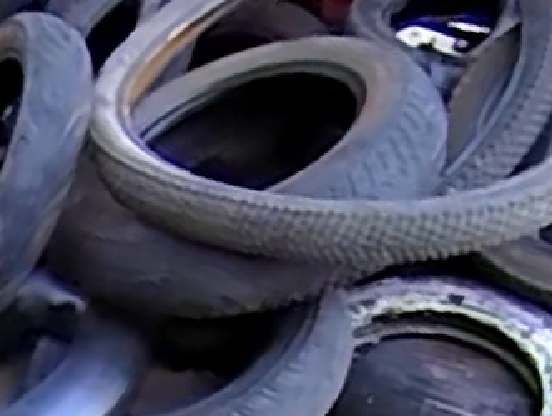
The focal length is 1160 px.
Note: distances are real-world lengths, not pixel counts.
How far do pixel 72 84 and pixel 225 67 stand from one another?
259mm

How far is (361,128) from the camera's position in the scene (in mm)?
1093

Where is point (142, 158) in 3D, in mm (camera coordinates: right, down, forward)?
(-122, -45, 1066)

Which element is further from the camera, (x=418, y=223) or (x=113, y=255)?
(x=113, y=255)

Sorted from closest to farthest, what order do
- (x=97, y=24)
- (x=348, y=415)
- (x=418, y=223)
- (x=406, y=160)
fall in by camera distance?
(x=418, y=223) → (x=406, y=160) → (x=348, y=415) → (x=97, y=24)

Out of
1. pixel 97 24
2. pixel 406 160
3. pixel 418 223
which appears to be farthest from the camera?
pixel 97 24

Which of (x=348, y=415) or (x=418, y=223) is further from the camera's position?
(x=348, y=415)

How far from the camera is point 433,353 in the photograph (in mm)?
1236

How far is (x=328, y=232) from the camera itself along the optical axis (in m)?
0.963

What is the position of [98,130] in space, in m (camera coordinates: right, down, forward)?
(-0.172, -0.075, 1.137)

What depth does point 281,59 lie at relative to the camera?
1272mm

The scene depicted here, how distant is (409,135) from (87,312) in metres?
0.355

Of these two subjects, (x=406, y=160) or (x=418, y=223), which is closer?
(x=418, y=223)

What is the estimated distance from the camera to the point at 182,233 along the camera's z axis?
1019 millimetres

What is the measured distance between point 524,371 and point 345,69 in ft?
1.179

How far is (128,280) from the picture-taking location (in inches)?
42.12

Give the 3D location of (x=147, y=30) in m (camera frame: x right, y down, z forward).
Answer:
(-0.148, -0.204, 1.352)

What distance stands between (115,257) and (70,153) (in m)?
0.127

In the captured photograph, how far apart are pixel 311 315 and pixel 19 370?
324 mm

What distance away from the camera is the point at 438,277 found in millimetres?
1227

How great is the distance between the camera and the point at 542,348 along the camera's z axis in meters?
1.160

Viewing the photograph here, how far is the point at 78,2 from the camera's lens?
155.0cm

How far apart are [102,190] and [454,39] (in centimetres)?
82.6
